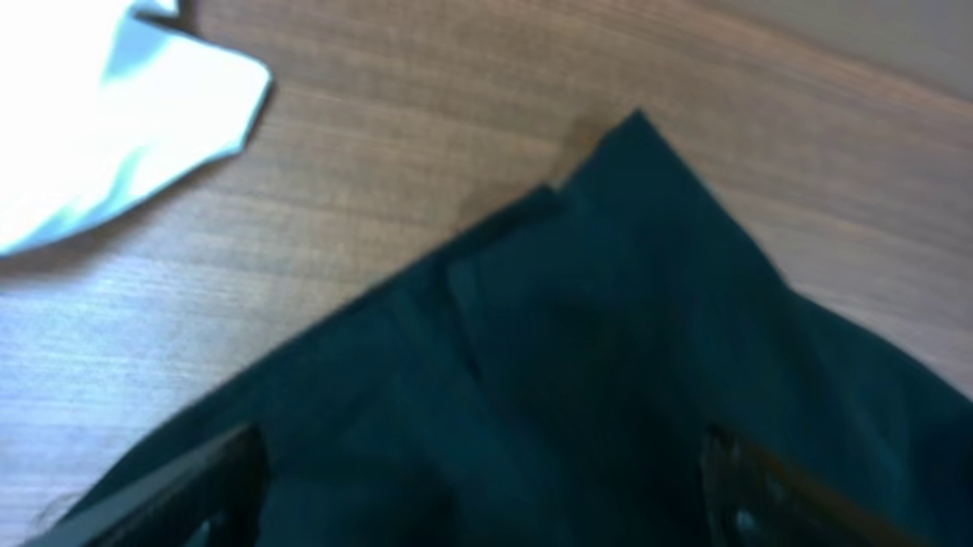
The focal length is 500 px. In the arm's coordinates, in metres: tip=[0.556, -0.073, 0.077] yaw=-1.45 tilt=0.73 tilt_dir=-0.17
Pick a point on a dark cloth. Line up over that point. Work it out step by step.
Dark cloth: at (484, 412)
Spot straight below the gripper: (424, 424)
Offset right in the picture ≈ 0.022 m
Offset up in the picture ≈ 0.004 m
Picture right, in the arm's axes = (cos(yaw), sin(yaw)) = (cos(-1.45), sin(-1.45)) = (0.121, -0.993)
Picture up, in the arm's axes = (-sin(yaw), cos(yaw)) = (0.993, 0.121)
Move = offset right × picture right + offset up × picture up = 0.022 × (0.121, -0.993) + 0.004 × (0.993, 0.121) = (0.007, -0.021) m
New position = tip + move = (0.556, -0.073) + (0.007, -0.021) = (0.563, -0.094) m
Length of the move = √(0.007² + (-0.021)²) = 0.022 m
Lined up before moving (within 0.02 m)? 0.022 ≥ 0.02, so no
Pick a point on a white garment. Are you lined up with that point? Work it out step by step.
White garment: at (129, 99)
Spot straight below the gripper: (424, 424)
Offset right in the picture ≈ -0.107 m
Offset up in the picture ≈ 0.108 m
Picture right, in the arm's axes = (cos(yaw), sin(yaw)) = (cos(-1.45), sin(-1.45)) = (0.121, -0.993)
Picture up, in the arm's axes = (-sin(yaw), cos(yaw)) = (0.993, 0.121)
Move = offset right × picture right + offset up × picture up = -0.107 × (0.121, -0.993) + 0.108 × (0.993, 0.121) = (0.094, 0.119) m
New position = tip + move = (0.556, -0.073) + (0.094, 0.119) = (0.650, 0.046) m
Length of the move = √(0.094² + 0.119²) = 0.152 m
Lined up (within 0.02 m)? 0.152 ≥ 0.02, so no
